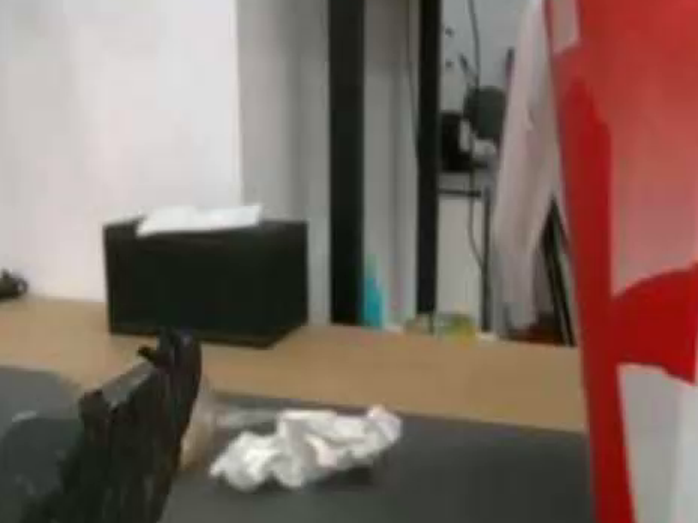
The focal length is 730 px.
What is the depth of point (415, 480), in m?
0.526
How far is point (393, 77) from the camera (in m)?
1.438
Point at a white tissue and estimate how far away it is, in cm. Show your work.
Pixel: (312, 447)
Endpoints: (222, 453), (394, 443)
Span in the image = √((394 − 222)² + (453 − 443)²) = 172 px
Real span ≈ 12.5 cm
Depth = focal length × real span ÷ span in the image = 730 × 12.5 ÷ 172 = 53.1 cm
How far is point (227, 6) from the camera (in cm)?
92.5
